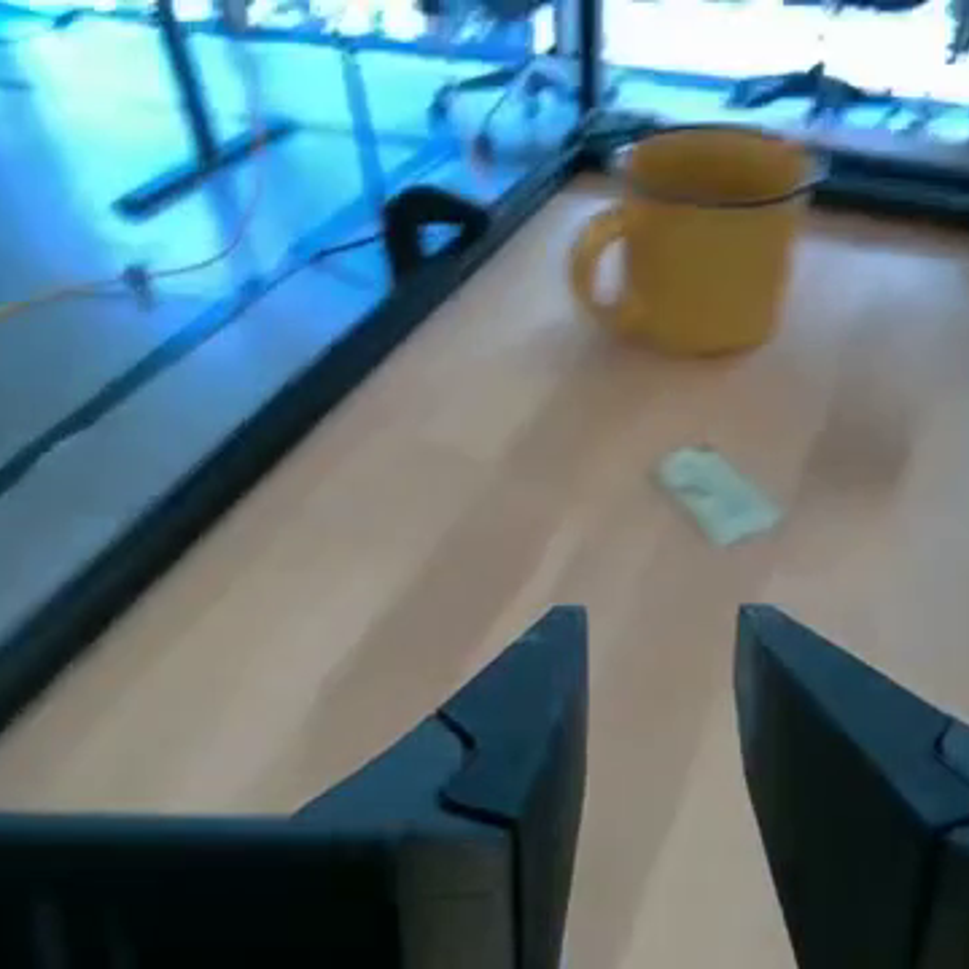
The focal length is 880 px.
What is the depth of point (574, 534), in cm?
39.8
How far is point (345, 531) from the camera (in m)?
0.402
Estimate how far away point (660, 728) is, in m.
0.322
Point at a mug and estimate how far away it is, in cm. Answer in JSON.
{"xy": [703, 219], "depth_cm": 44.2}
